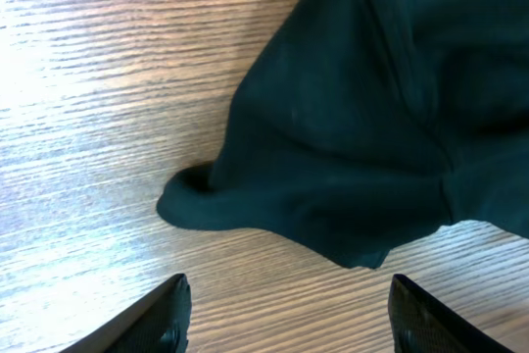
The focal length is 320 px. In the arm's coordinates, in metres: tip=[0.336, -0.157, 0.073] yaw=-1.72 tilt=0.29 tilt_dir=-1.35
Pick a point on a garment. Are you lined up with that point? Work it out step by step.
Garment: at (416, 116)
Where the gripper would land: (251, 191)
Error right in the picture ≈ 0.094 m
Error up in the picture ≈ 0.035 m
Picture right, in the arm's axes = (cos(yaw), sin(yaw)) = (cos(-1.72), sin(-1.72)) = (-0.149, -0.989)
Picture up, in the arm's axes = (-sin(yaw), cos(yaw)) = (0.989, -0.149)
Move = error right × picture right + error up × picture up = 0.094 × (-0.149, -0.989) + 0.035 × (0.989, -0.149) = (0.021, -0.098) m
Target = tip + move = (0.336, -0.157) + (0.021, -0.098) = (0.357, -0.255) m
Length of the move = √(0.021² + (-0.098)²) = 0.100 m
Lined up (within 0.02 m)? 0.100 ≥ 0.02, so no
